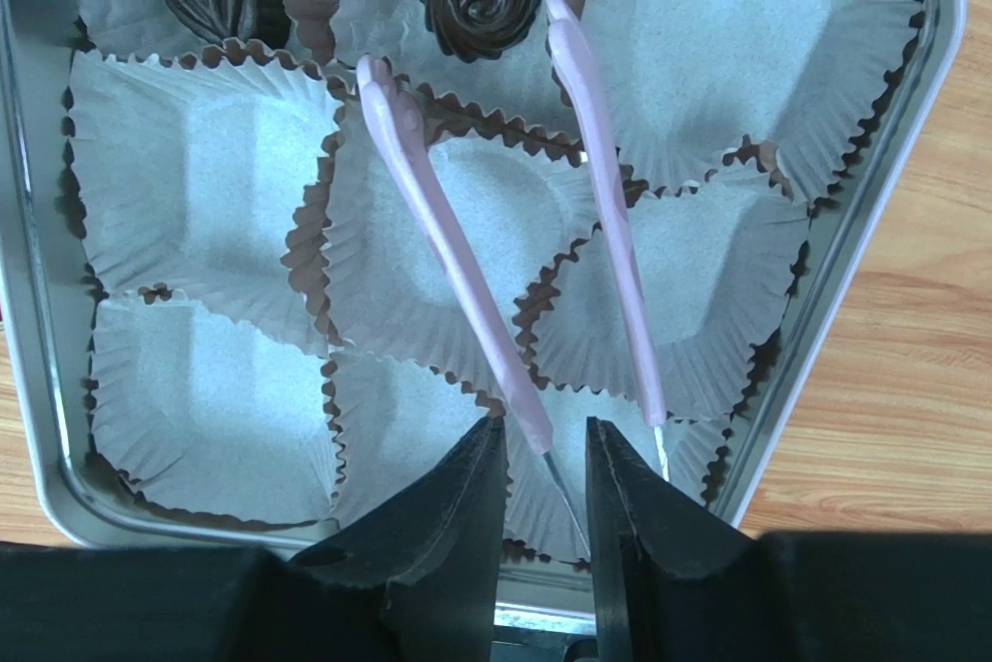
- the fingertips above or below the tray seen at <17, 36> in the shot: below
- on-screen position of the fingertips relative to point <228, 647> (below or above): above
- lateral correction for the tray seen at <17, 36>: left
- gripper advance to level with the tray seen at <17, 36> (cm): 4.9
